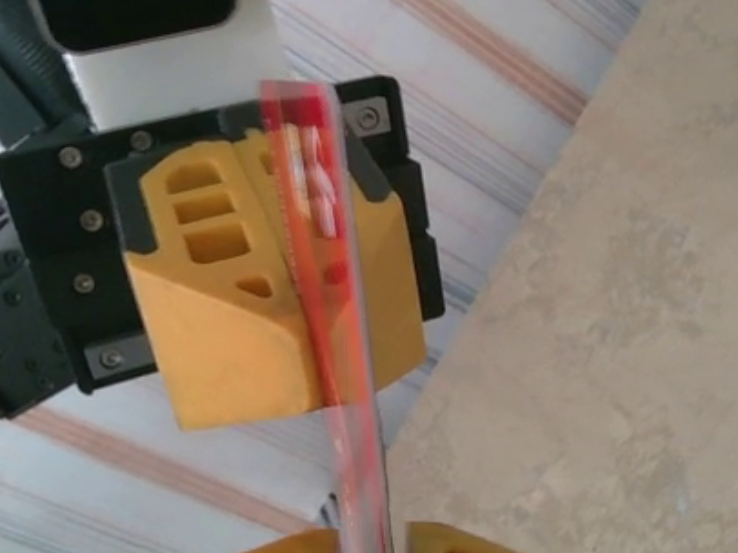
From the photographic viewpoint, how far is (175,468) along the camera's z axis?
27.94 inches

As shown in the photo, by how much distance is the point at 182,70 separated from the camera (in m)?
0.17

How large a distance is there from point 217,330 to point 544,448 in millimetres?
412

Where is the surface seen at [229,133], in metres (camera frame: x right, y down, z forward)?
(-0.032, -0.032, 0.164)

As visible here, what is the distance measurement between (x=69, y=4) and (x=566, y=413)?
412 mm

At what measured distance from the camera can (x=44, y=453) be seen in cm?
67.5

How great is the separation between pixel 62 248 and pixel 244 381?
7.9cm

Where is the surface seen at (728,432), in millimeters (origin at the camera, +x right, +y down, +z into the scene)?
(184, 79, 361)

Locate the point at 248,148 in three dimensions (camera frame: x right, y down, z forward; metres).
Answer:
(-0.025, -0.027, 0.152)

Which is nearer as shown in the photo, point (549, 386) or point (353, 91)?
point (353, 91)

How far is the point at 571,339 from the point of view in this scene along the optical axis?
51.7 cm

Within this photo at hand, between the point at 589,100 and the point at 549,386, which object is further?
the point at 589,100

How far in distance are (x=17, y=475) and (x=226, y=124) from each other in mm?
630

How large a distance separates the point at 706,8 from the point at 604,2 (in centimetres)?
15.8

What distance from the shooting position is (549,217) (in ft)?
2.07

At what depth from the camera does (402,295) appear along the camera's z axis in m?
0.12

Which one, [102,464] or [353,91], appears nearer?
[353,91]

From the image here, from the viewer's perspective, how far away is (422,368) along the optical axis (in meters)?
0.72

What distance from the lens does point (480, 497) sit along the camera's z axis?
519 mm

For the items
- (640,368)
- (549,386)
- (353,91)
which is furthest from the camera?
(549,386)

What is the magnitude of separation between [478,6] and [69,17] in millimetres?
601

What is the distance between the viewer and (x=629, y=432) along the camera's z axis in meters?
0.42

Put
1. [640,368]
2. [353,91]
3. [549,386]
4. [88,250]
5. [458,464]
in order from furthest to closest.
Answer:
[458,464]
[549,386]
[640,368]
[353,91]
[88,250]
